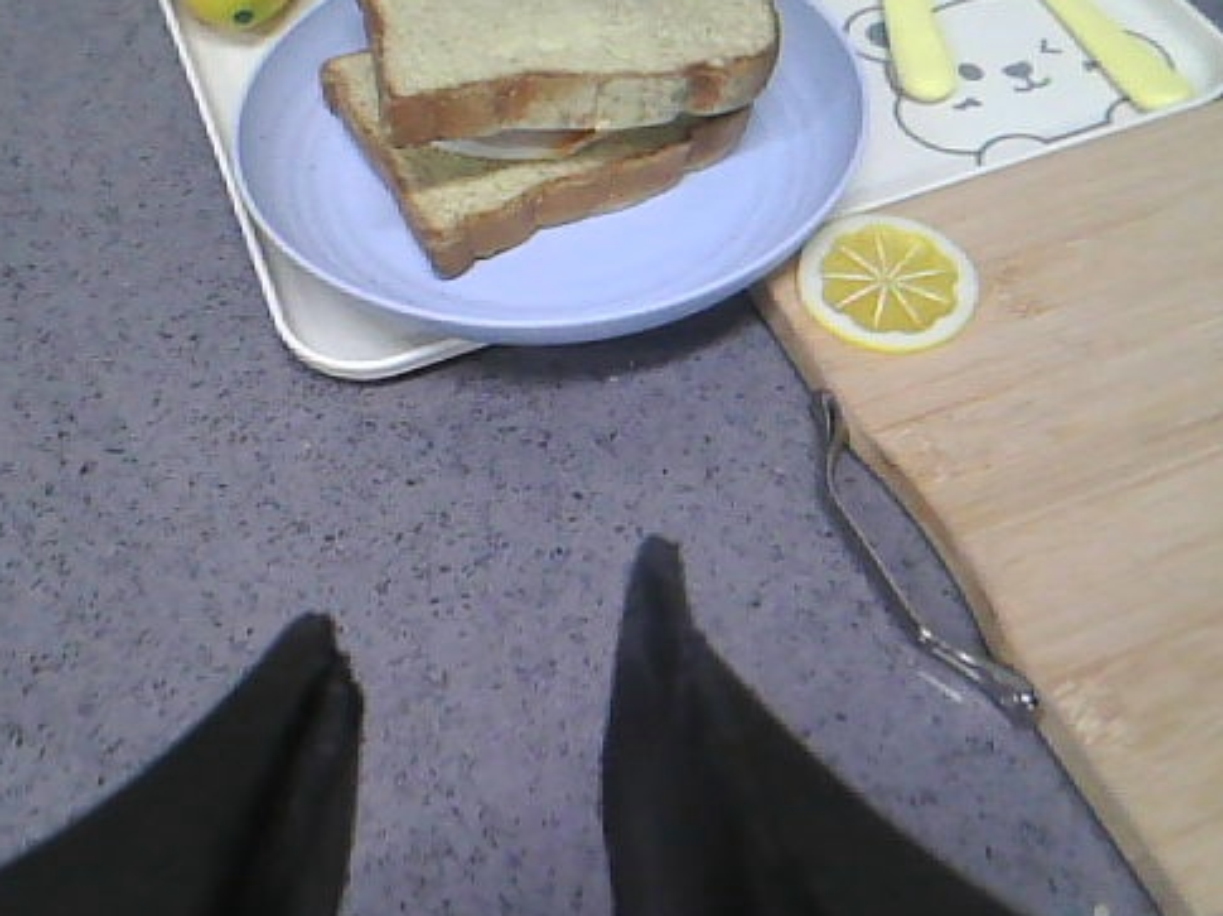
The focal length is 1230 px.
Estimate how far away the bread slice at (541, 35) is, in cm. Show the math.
Actual size ≈ 13.9 cm
Edges: (371, 48), (778, 18)
Size in pixels = √((778 - 371)² + (48 - 18)²) = 408 px
Depth = focal length · actual size / size in pixels = 1230 · 13.9 / 408 = 41.9 cm
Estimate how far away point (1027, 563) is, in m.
0.349
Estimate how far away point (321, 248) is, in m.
0.433
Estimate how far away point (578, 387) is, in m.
0.415
